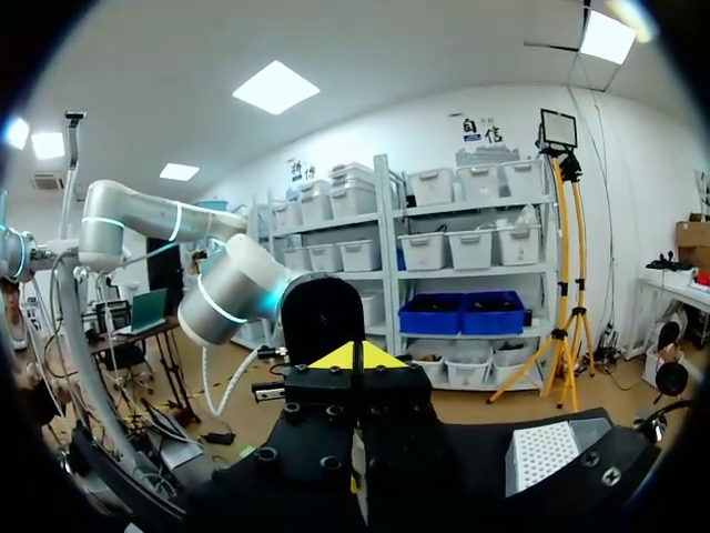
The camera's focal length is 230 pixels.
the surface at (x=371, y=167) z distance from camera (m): 2.183
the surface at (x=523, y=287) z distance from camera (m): 1.615
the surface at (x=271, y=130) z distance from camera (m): 2.346
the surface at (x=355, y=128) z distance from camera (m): 2.241
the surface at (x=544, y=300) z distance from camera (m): 1.429
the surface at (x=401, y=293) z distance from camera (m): 1.660
